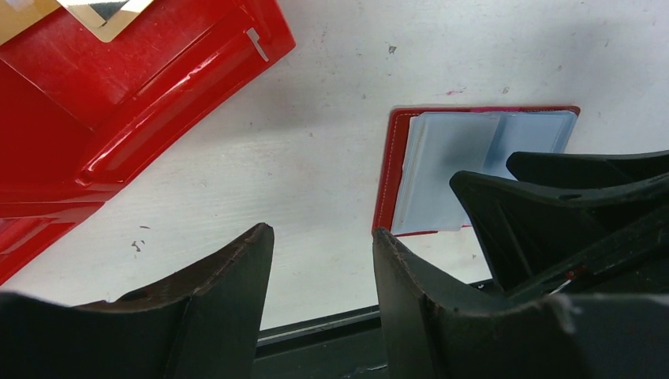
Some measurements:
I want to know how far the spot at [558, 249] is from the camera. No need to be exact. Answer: 17 centimeters.
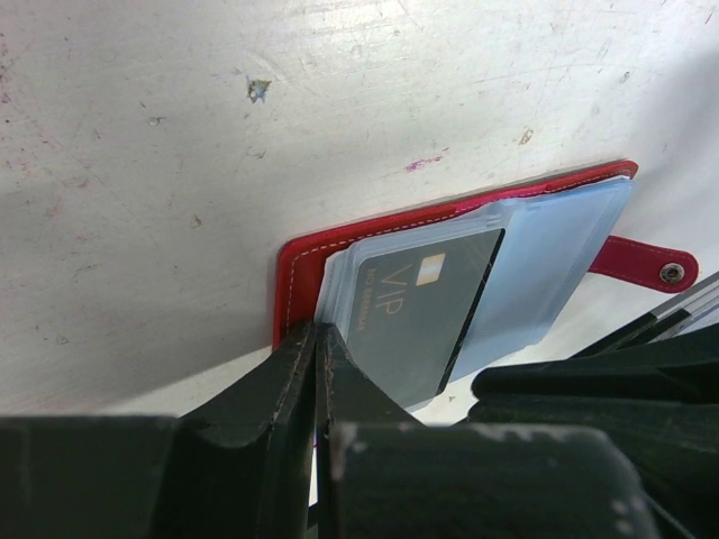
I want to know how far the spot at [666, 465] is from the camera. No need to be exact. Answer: 16 centimeters.
